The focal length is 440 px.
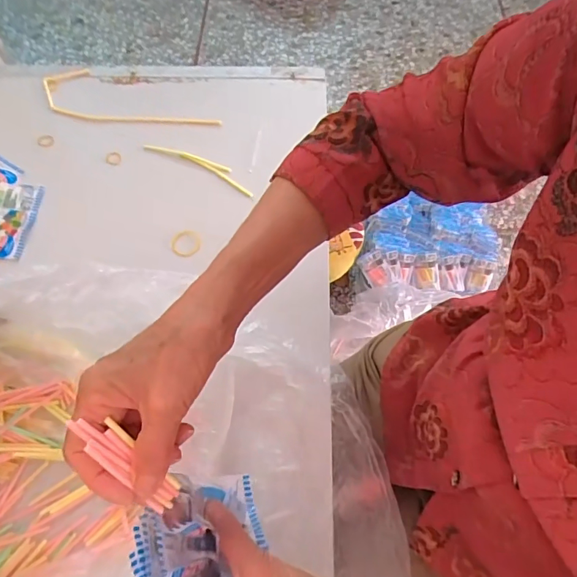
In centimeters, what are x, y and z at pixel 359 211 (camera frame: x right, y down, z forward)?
(5.7, -6.2, 35.3)

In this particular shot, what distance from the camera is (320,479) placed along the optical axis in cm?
40.9

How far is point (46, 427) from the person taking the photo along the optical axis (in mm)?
425

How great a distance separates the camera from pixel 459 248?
1105 mm

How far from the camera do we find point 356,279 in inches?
49.56

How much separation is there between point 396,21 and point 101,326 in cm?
213.8

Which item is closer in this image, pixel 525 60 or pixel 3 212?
pixel 525 60

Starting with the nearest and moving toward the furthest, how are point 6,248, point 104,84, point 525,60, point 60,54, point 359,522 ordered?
point 525,60 < point 359,522 < point 6,248 < point 104,84 < point 60,54

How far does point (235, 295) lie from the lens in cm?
26.8

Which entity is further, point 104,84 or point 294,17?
point 294,17

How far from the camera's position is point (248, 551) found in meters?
0.29

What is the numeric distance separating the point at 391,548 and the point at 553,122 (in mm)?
347

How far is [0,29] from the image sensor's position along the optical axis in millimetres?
1813

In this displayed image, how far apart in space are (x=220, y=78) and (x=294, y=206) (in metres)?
0.46

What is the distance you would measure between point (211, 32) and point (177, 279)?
191.0cm

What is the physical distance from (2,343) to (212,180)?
306 mm

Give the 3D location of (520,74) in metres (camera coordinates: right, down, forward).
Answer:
(0.126, -0.116, 0.239)

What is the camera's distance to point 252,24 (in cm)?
196.8

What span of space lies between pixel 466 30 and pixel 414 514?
6.803 feet

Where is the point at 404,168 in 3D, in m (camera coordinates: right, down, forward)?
(0.085, -0.088, 0.323)

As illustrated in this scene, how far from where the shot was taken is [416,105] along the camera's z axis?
0.30m

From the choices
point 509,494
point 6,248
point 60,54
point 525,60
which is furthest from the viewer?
point 60,54

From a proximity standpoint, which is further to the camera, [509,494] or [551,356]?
[509,494]
